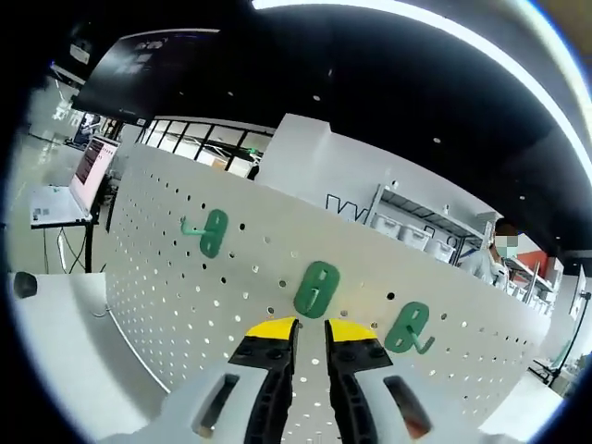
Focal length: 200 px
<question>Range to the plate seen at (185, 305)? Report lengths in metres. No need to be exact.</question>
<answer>The depth is 0.17 metres.</answer>
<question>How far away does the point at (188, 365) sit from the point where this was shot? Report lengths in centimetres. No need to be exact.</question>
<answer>About 16 centimetres.</answer>
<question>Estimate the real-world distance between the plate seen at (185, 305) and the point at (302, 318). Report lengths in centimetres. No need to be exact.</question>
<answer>approx 13 centimetres</answer>
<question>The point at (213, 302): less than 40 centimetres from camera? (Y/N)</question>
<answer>Y.</answer>
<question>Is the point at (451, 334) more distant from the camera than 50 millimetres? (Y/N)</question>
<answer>Y.</answer>
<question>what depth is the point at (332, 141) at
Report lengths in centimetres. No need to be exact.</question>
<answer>273 centimetres, roughly.</answer>
